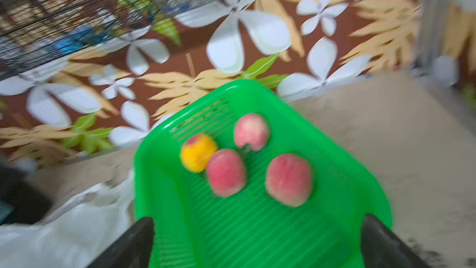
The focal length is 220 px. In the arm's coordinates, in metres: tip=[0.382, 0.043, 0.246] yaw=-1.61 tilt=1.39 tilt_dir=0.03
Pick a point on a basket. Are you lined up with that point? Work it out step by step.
Basket: pixel (240, 245)
Where the gripper would land if lowered vertically: below the picture
Offset right in the picture ≈ -0.101 m
Offset up in the picture ≈ 0.089 m
Picture right, in the arm's axes = (cos(yaw), sin(yaw)) = (cos(-1.61), sin(-1.61)) = (-0.039, -0.999)
Picture up, in the arm's axes = (-sin(yaw), cos(yaw)) = (0.999, -0.039)
Move = offset right × picture right + offset up × picture up = -0.101 × (-0.039, -0.999) + 0.089 × (0.999, -0.039) = (0.093, 0.097) m
Target = tip + move = (0.382, 0.043) + (0.093, 0.097) = (0.475, 0.140) m
Length of the move = √(0.093² + 0.097²) = 0.134 m
Lined up (within 0.02 m)? 0.134 ≥ 0.02, so no
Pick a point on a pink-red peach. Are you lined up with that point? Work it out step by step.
Pink-red peach: pixel (251, 134)
Where the gripper would land if lowered vertically: below the picture
Offset right in the picture ≈ -0.067 m
Offset up in the picture ≈ 0.240 m
Picture right, in the arm's axes = (cos(yaw), sin(yaw)) = (cos(-1.61), sin(-1.61)) = (-0.039, -0.999)
Picture up, in the arm's axes = (-sin(yaw), cos(yaw)) = (0.999, -0.039)
Move = offset right × picture right + offset up × picture up = -0.067 × (-0.039, -0.999) + 0.240 × (0.999, -0.039) = (0.242, 0.058) m
Target = tip + move = (0.382, 0.043) + (0.242, 0.058) = (0.624, 0.101) m
Length of the move = √(0.242² + 0.058²) = 0.249 m
Lined up (within 0.02 m)? 0.249 ≥ 0.02, so no
